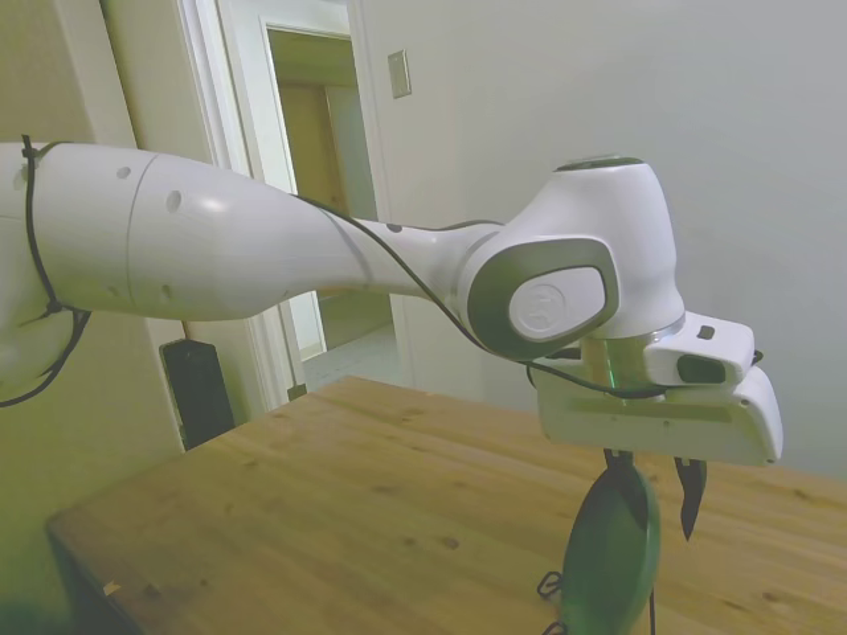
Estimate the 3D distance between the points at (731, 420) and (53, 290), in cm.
47.7
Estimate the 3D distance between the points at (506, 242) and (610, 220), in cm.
7.5
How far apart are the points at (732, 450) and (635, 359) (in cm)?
10.7
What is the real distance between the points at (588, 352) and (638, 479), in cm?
16.0
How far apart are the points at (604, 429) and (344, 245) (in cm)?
28.1
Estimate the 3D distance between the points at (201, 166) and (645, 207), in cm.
30.0
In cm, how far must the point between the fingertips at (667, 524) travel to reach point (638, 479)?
5.0
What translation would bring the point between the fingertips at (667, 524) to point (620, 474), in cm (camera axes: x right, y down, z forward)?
-4.7, -4.9, -0.5
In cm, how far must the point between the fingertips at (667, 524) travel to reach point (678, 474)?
7.4
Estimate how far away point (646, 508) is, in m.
0.507
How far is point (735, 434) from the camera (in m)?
0.399
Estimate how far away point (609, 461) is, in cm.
48.8
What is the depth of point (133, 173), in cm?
31.3
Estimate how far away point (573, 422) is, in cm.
48.5
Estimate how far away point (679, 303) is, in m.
0.400
